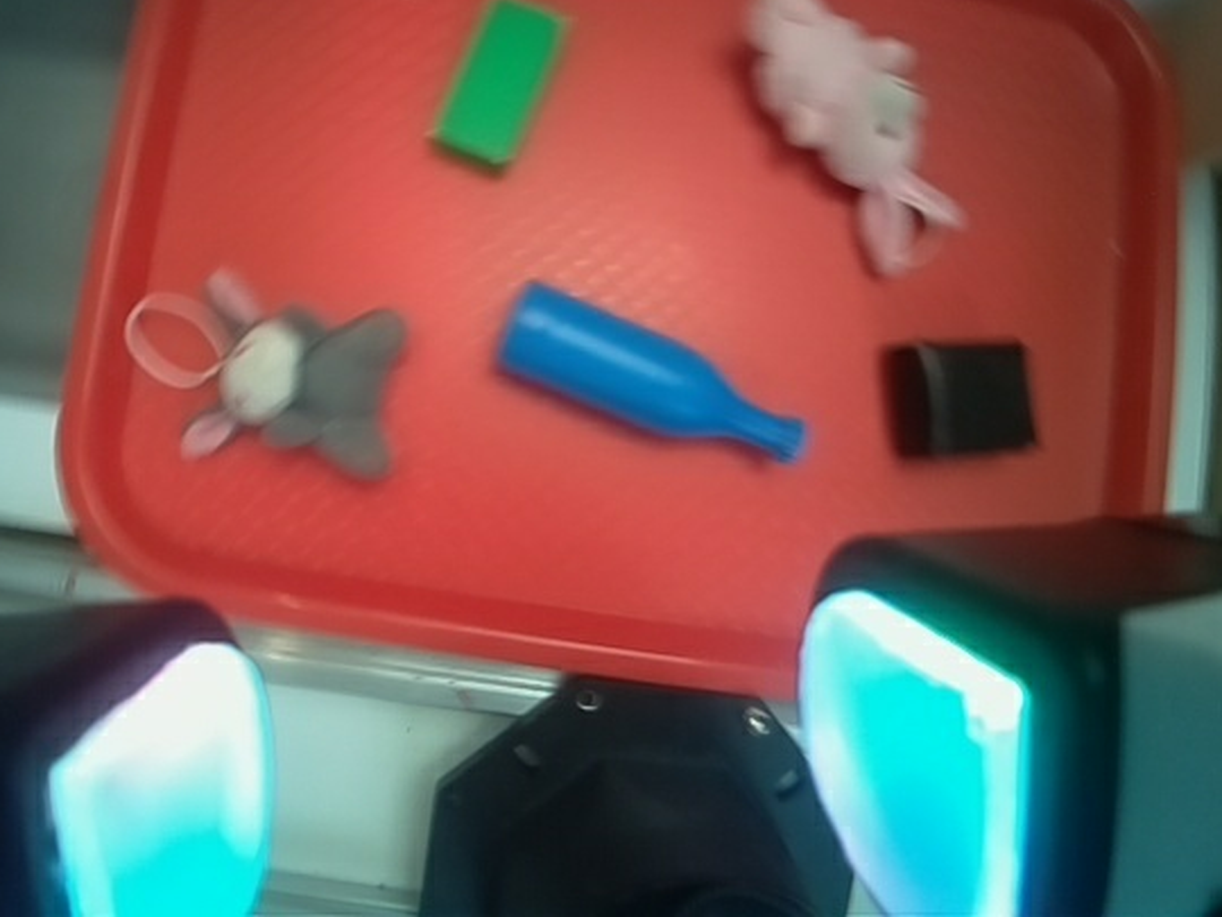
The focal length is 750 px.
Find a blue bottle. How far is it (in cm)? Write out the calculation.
Pixel: (566, 345)
Opposite edges: (511, 322), (804, 447)
Apparent span = sqrt((804 - 511)**2 + (447 - 322)**2) = 319 px
Actual span ~ 10.6 cm
Distance from the camera = focal length * actual span / apparent span = 750 * 10.6 / 319 = 24.9 cm
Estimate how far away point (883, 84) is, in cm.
23.9
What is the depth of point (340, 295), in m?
0.26
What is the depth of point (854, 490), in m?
0.27
